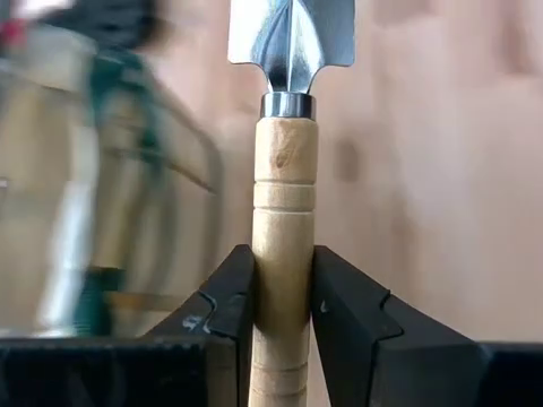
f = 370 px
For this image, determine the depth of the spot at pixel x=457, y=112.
Around 10.0 inches.
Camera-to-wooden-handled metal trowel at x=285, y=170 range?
I'd estimate 4.0 inches.
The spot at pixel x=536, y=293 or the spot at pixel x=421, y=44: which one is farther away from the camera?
The spot at pixel x=421, y=44.
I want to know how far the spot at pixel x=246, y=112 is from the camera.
Somewhere near 12.6 inches.
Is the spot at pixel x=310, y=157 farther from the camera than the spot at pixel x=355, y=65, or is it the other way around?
The spot at pixel x=355, y=65 is further.
